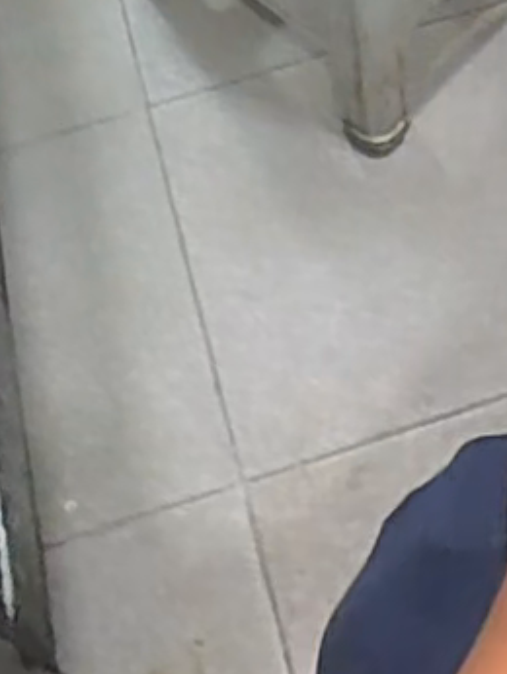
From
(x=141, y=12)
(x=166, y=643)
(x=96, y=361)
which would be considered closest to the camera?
(x=166, y=643)

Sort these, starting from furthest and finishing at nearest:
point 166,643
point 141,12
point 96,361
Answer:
point 141,12, point 96,361, point 166,643

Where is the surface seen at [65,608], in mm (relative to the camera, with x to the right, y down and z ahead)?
(-142, 204, 909)

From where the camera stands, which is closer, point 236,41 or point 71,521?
point 71,521

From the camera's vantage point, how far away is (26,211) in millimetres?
1077

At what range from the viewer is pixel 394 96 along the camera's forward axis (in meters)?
1.012

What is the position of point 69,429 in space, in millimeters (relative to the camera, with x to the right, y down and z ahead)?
(-149, 73, 947)

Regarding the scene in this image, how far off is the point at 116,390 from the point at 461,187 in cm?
35.5

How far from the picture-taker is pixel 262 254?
1.001m

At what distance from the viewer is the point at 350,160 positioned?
3.337 feet

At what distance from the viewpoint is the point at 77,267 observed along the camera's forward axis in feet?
3.414

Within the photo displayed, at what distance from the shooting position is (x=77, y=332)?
1.007 metres

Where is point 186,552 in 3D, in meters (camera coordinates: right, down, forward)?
(-0.050, 0.164, 0.904)

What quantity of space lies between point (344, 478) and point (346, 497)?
0.049 ft

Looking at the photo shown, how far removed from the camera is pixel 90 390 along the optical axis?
0.970 metres

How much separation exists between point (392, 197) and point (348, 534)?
304 millimetres

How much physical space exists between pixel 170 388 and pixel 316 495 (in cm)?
15.6

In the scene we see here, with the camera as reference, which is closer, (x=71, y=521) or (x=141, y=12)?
(x=71, y=521)

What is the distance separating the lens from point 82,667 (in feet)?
2.892

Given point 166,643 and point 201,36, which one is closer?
point 166,643

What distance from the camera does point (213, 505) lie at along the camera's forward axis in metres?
0.911

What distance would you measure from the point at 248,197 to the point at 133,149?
13.3 cm

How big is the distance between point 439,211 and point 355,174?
3.39 inches
